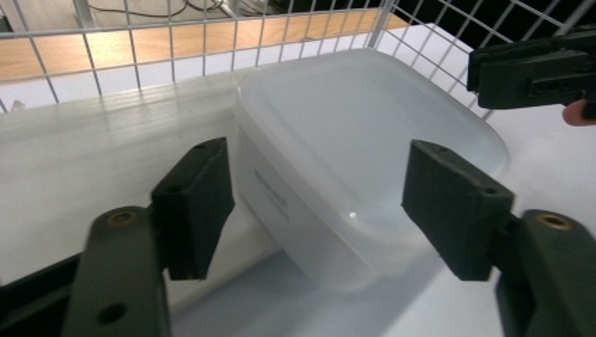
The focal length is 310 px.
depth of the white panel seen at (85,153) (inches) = 6.8
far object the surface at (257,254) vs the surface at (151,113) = surface at (151,113)
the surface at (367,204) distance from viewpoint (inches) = 4.5
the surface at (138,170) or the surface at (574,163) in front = surface at (138,170)
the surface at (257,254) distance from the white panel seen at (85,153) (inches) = 4.5
